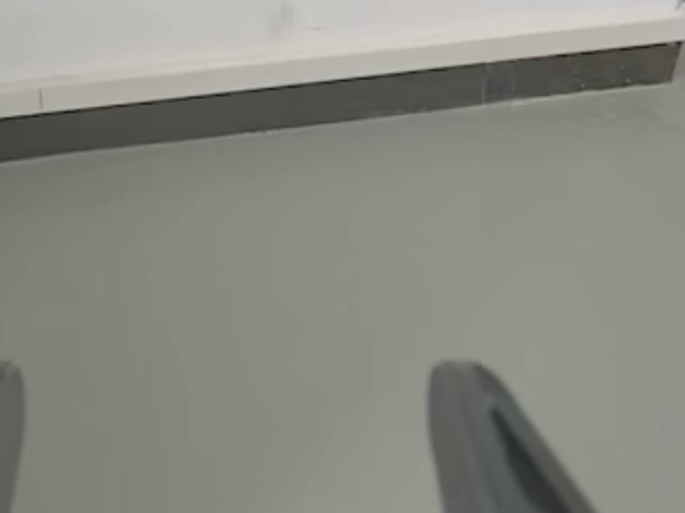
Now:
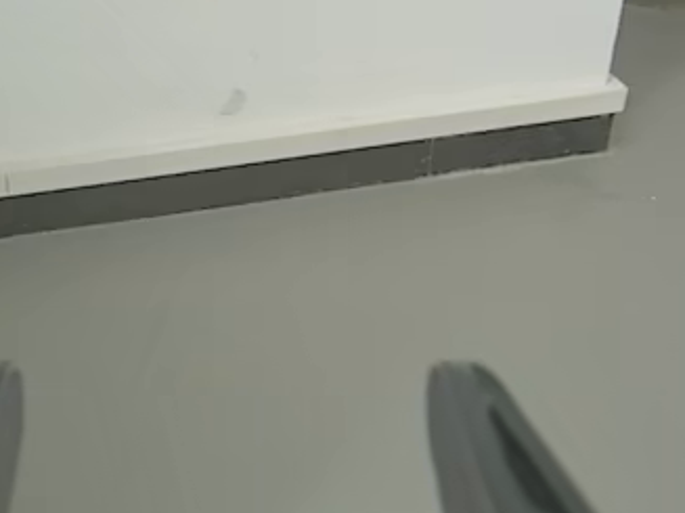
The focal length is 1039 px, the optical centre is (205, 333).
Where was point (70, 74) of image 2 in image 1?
out of view
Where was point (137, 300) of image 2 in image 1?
[174, 225]
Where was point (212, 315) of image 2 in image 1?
[253, 243]
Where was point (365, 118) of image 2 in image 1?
[421, 39]
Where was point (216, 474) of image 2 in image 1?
[256, 407]
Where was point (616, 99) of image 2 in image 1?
out of view
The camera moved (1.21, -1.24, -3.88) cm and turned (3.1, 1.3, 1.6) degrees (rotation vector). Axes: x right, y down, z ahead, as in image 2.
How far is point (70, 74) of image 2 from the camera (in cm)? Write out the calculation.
Same point in image 1: out of view, so can't triangulate
Depth ≈ 89.1 cm
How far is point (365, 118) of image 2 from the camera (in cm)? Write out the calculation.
Same point in image 1: (421, 39)
Lens distortion: small
Corrected for the turn = (421, 39) rotated by (-3.1, -1.3, -1.6) degrees = (386, 95)
Disparity in y = 95 - 118 = -23 px
Pixels from centre = 95 - 333 = -238 px
Depth = (focal length * move down - pixels from centre * move ahead) / disparity = (1039 * (-1.24) - (-238) * (-3.88)) / (-23) = (-1288.36 - 923.44) / (-23) = -2211.8 / (-23) = 96.2 cm
